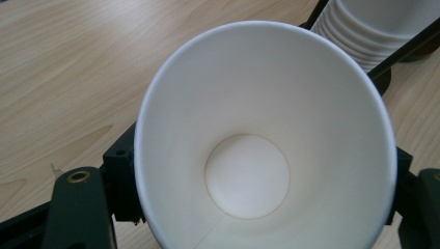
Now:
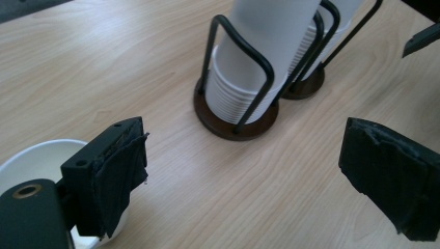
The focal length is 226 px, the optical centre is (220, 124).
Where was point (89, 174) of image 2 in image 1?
on the gripper
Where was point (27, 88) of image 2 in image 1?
[97, 47]
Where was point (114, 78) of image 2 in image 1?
[190, 36]
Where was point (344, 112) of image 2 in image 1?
out of view
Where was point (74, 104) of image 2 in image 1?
[148, 64]
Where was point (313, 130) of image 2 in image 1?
[434, 98]
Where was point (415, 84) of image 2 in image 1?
out of view
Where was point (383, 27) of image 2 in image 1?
out of view
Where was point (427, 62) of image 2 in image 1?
out of view
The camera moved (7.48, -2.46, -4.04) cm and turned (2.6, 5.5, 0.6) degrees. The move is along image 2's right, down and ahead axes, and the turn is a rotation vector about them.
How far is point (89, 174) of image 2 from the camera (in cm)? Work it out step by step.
Match in image 1: it moves with the camera, so can't triangulate
Depth by eye ≈ 6.2 cm
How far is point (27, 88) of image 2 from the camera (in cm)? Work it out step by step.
Match in image 1: (97, 47)
Lens distortion: small
Corrected for the turn = (97, 47) rotated by (-2.6, -5.5, -0.6) degrees = (69, 56)
Shift in x = 69 − 27 = 42 px
Pixels from centre = 69 − 220 = -151 px
Depth = (focal length × move right − pixels from centre × move ahead) ÷ shift = (226 × 7.48 − (-151) × (-4.04)) ÷ 42 = (1690.48 − 610.04) ÷ 42 = 1080.44 ÷ 42 = 25.7 cm
